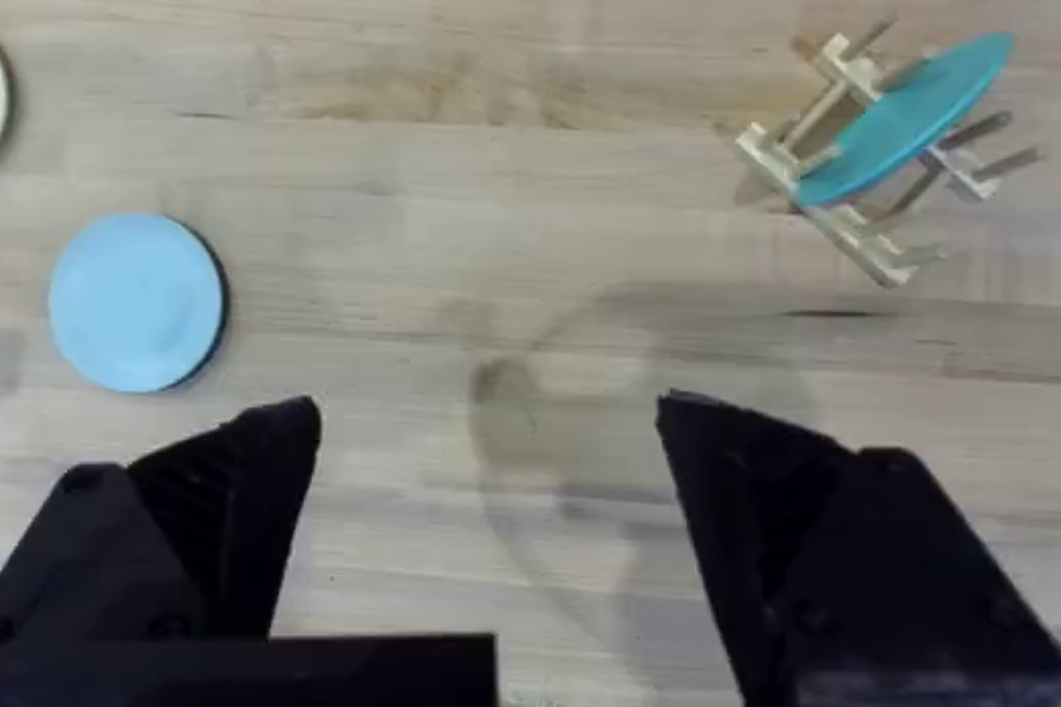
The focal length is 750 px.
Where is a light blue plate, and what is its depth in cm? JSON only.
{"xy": [135, 298], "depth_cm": 47.5}
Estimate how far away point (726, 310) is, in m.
0.448
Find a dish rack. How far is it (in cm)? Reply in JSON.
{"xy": [874, 249], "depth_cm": 42.9}
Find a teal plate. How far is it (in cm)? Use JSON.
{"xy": [903, 119], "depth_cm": 36.5}
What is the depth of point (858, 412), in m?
0.442
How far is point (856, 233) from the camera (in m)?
0.430
